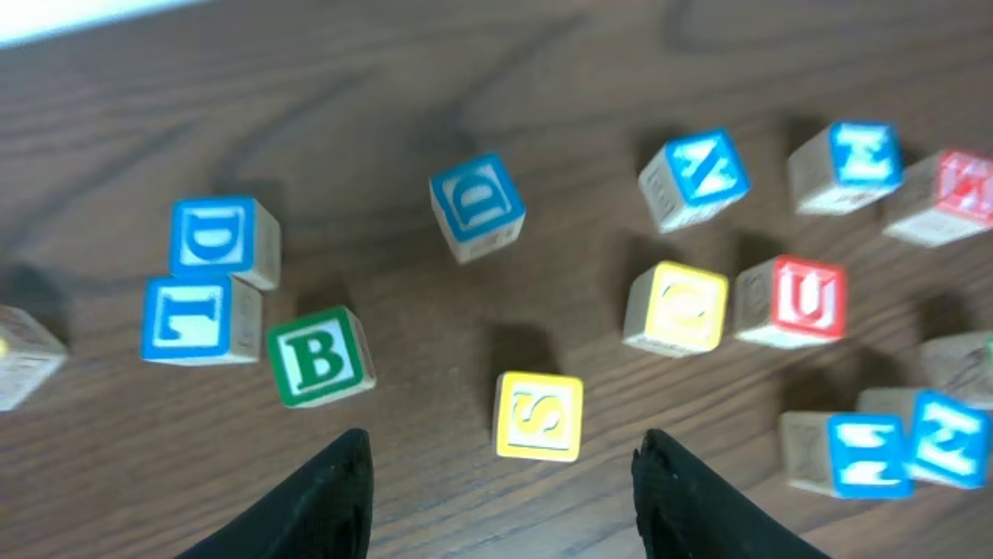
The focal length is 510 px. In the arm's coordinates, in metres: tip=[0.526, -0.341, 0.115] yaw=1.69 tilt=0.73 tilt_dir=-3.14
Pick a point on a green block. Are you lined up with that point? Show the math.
Green block: pixel (318, 354)
Spot straight below the gripper: (468, 435)
Offset right in the image ≈ -0.056 m
Offset up in the image ≈ 0.029 m
Image right, in the arm's axes = (cos(yaw), sin(yaw)) = (cos(1.69), sin(1.69)) = (-0.119, 0.993)
Image up, in the arm's axes = (-sin(yaw), cos(yaw)) = (-0.993, -0.119)
Move = offset right × image right + offset up × image up = -0.056 × (-0.119, 0.993) + 0.029 × (-0.993, -0.119) = (-0.022, -0.059) m
Target = tip + move = (0.526, -0.341) + (-0.022, -0.059) = (0.504, -0.400) m
Distance to move = √((-0.022)² + (-0.059)²) = 0.063 m
Lined up (within 0.02 m)? 0.063 ≥ 0.02, so no
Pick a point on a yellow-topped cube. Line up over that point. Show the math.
Yellow-topped cube: pixel (539, 398)
Spot straight below the gripper: (468, 435)
Offset right in the image ≈ 0.024 m
Offset up in the image ≈ 0.014 m
Image right, in the arm's axes = (cos(yaw), sin(yaw)) = (cos(1.69), sin(1.69)) = (-0.119, 0.993)
Image up, in the arm's axes = (-sin(yaw), cos(yaw)) = (-0.993, -0.119)
Move = offset right × image right + offset up × image up = 0.024 × (-0.119, 0.993) + 0.014 × (-0.993, -0.119) = (-0.017, 0.022) m
Target = tip + move = (0.526, -0.341) + (-0.017, 0.022) = (0.509, -0.319) m
Distance to move = √((-0.017)² + 0.022²) = 0.028 m
Lined up before the move (within 0.02 m)? 0.028 ≥ 0.02, so no
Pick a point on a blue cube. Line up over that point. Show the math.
Blue cube: pixel (477, 204)
Spot straight below the gripper: (468, 435)
Offset right in the image ≈ 0.000 m
Offset up in the image ≈ 0.089 m
Image right, in the arm's axes = (cos(yaw), sin(yaw)) = (cos(1.69), sin(1.69)) = (-0.119, 0.993)
Image up, in the arm's axes = (-sin(yaw), cos(yaw)) = (-0.993, -0.119)
Move = offset right × image right + offset up × image up = 0.000 × (-0.119, 0.993) + 0.089 × (-0.993, -0.119) = (-0.088, -0.011) m
Target = tip + move = (0.526, -0.341) + (-0.088, -0.011) = (0.438, -0.352) m
Distance to move = √((-0.088)² + (-0.011)²) = 0.089 m
Lined up before the move (within 0.02 m)? 0.089 ≥ 0.02, so no
